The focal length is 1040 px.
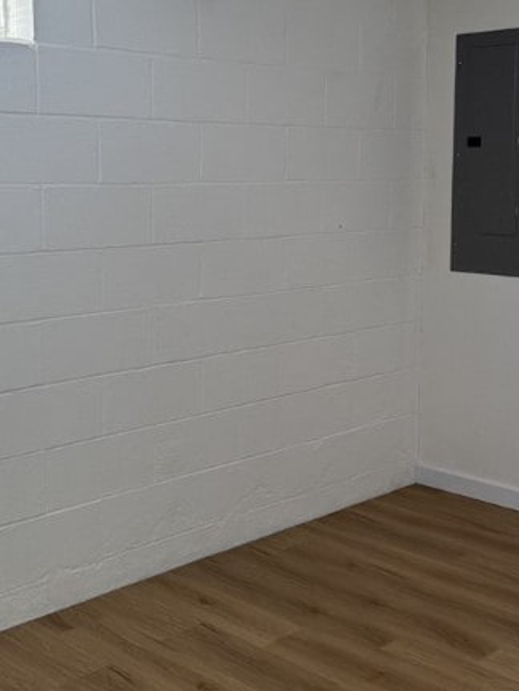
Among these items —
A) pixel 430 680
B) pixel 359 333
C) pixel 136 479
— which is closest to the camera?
pixel 430 680

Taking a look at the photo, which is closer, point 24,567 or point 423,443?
point 24,567

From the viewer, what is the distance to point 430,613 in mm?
3430

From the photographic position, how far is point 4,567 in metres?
3.31

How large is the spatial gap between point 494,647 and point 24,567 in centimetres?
149

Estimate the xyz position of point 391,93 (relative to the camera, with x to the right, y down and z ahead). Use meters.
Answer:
(0.56, -1.07, 4.32)

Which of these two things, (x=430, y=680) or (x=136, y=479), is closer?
(x=430, y=680)

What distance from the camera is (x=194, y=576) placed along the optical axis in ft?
12.2

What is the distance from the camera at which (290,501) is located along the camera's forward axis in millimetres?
4187

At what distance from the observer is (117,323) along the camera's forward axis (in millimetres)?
3505

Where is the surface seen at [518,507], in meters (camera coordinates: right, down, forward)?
(1.09, 0.68, 4.36)

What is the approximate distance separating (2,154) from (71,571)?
1375 millimetres

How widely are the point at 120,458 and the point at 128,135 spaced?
1.09 m

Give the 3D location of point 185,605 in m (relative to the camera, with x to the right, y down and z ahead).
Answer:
(-0.24, 0.86, 3.50)

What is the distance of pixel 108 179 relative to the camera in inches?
134

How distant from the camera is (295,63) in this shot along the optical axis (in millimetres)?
3927

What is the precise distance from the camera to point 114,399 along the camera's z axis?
3532mm

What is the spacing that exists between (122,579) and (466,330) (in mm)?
1822

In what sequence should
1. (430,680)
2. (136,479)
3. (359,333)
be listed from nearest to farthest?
1. (430,680)
2. (136,479)
3. (359,333)

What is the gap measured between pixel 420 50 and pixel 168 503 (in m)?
2.20

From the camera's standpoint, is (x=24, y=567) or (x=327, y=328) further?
(x=327, y=328)

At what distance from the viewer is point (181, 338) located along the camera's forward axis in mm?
3700

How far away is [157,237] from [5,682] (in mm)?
1481
